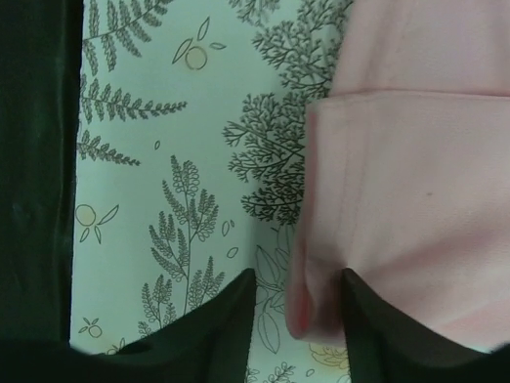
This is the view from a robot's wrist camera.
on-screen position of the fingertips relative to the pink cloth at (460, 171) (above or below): below
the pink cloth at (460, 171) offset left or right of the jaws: right by 5.8 centimeters
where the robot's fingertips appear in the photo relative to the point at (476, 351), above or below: above
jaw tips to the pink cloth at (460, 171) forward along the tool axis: 2.1 centimeters
